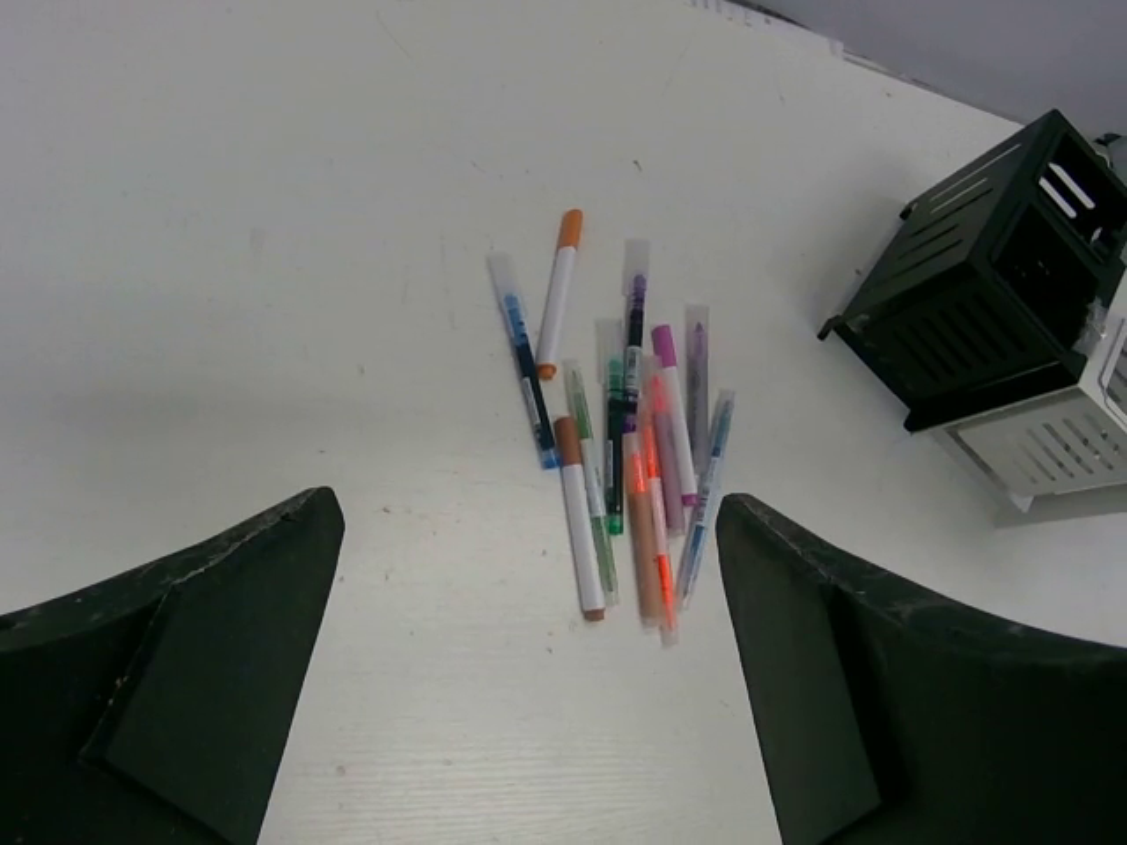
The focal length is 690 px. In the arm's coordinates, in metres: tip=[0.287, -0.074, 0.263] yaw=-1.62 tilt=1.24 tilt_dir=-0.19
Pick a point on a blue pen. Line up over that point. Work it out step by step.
Blue pen: at (499, 263)
Going straight down, the gripper lands at: (364, 595)
Offset right in the image ≈ 0.064 m
Offset up in the image ≈ 0.210 m
Image right, in the arm's axes = (cos(yaw), sin(yaw)) = (cos(-1.62), sin(-1.62)) = (-0.049, -0.999)
Image up, in the arm's axes = (-sin(yaw), cos(yaw)) = (0.999, -0.049)
Move = offset right × image right + offset up × image up = 0.064 × (-0.049, -0.999) + 0.210 × (0.999, -0.049) = (0.207, -0.074) m
Goal = tip + move = (0.287, -0.074) + (0.207, -0.074) = (0.494, -0.148) m
Distance to move = √(0.207² + (-0.074)²) = 0.220 m
Already lined up (within 0.02 m)? 0.220 ≥ 0.02, so no
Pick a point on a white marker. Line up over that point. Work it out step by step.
White marker: at (573, 220)
Going straight down, the gripper lands at: (364, 595)
Offset right in the image ≈ 0.113 m
Offset up in the image ≈ 0.250 m
Image right, in the arm's axes = (cos(yaw), sin(yaw)) = (cos(-1.62), sin(-1.62)) = (-0.049, -0.999)
Image up, in the arm's axes = (-sin(yaw), cos(yaw)) = (0.999, -0.049)
Move = offset right × image right + offset up × image up = 0.113 × (-0.049, -0.999) + 0.250 × (0.999, -0.049) = (0.244, -0.125) m
Goal = tip + move = (0.287, -0.074) + (0.244, -0.125) = (0.531, -0.199) m
Distance to move = √(0.244² + (-0.125)²) = 0.274 m
Already lined up (within 0.02 m)? 0.274 ≥ 0.02, so no
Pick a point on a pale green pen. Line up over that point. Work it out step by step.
Pale green pen: at (573, 379)
Going straight down, the gripper lands at: (364, 595)
Offset right in the image ≈ 0.116 m
Offset up in the image ≈ 0.139 m
Image right, in the arm's axes = (cos(yaw), sin(yaw)) = (cos(-1.62), sin(-1.62)) = (-0.049, -0.999)
Image up, in the arm's axes = (-sin(yaw), cos(yaw)) = (0.999, -0.049)
Move = offset right × image right + offset up × image up = 0.116 × (-0.049, -0.999) + 0.139 × (0.999, -0.049) = (0.133, -0.123) m
Goal = tip + move = (0.287, -0.074) + (0.133, -0.123) = (0.420, -0.197) m
Distance to move = √(0.133² + (-0.123)²) = 0.181 m
Already lined up (within 0.02 m)? 0.181 ≥ 0.02, so no
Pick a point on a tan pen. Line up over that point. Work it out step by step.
Tan pen: at (640, 502)
Going straight down, the gripper lands at: (364, 595)
Offset right in the image ≈ 0.160 m
Offset up in the image ≈ 0.062 m
Image right, in the arm's axes = (cos(yaw), sin(yaw)) = (cos(-1.62), sin(-1.62)) = (-0.049, -0.999)
Image up, in the arm's axes = (-sin(yaw), cos(yaw)) = (0.999, -0.049)
Move = offset right × image right + offset up × image up = 0.160 × (-0.049, -0.999) + 0.062 × (0.999, -0.049) = (0.054, -0.163) m
Goal = tip + move = (0.287, -0.074) + (0.054, -0.163) = (0.341, -0.237) m
Distance to move = √(0.054² + (-0.163)²) = 0.172 m
Already lined up (within 0.02 m)? 0.172 ≥ 0.02, so no
